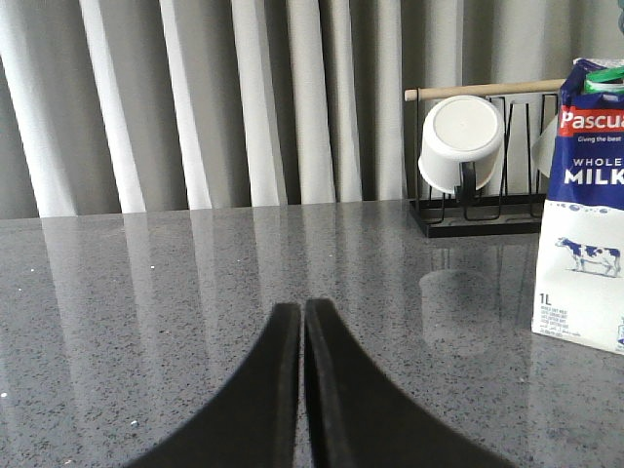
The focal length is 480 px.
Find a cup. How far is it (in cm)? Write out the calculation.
Position in the image: (462, 127)
Edge pixels: (444, 192), (475, 96)
Apparent size = sqrt((475 - 444)**2 + (192 - 96)**2) = 101 px
Real size ~ 11.9 cm
Distance = focal length * real size / apparent size = 480 * 11.9 / 101 = 56.6 cm
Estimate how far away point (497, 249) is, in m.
0.548
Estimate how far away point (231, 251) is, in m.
0.606
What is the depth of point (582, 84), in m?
0.330
